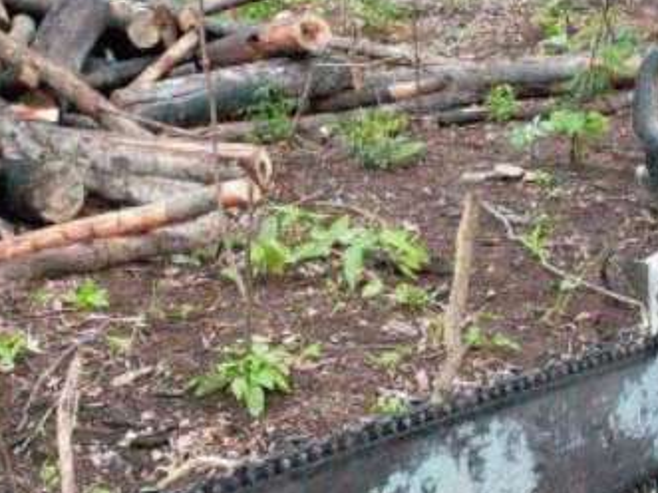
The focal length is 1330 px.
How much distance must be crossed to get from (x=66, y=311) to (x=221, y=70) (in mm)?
2493

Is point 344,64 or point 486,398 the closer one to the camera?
point 486,398

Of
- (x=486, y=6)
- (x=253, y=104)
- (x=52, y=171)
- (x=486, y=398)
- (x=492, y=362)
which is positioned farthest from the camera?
(x=486, y=6)

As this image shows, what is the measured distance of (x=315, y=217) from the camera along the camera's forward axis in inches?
201

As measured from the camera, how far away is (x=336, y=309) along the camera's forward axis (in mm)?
4343

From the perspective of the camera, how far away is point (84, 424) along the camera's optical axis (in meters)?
3.57

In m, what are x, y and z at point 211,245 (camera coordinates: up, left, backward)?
(0.00, 0.43, -4.85)

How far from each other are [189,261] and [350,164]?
141cm

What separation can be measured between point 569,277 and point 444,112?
7.86 ft

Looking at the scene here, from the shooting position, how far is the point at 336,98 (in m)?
6.79

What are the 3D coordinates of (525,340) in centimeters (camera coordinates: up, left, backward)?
(-29, -60, -414)

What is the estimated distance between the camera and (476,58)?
26.5 feet

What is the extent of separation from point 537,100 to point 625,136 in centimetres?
71

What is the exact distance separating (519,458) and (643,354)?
0.99 ft

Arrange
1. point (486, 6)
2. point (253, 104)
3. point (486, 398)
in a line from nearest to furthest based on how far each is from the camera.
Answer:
point (486, 398) < point (253, 104) < point (486, 6)

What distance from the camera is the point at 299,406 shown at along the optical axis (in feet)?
12.0

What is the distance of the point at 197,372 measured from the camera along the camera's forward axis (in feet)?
12.7

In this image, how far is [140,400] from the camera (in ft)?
12.2

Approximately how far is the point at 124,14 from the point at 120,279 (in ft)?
7.76

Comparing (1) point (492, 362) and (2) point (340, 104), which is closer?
(1) point (492, 362)

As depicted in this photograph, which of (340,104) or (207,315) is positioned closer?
(207,315)

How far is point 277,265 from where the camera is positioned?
457cm

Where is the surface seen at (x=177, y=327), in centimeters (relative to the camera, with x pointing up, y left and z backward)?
(-26, 48, -423)
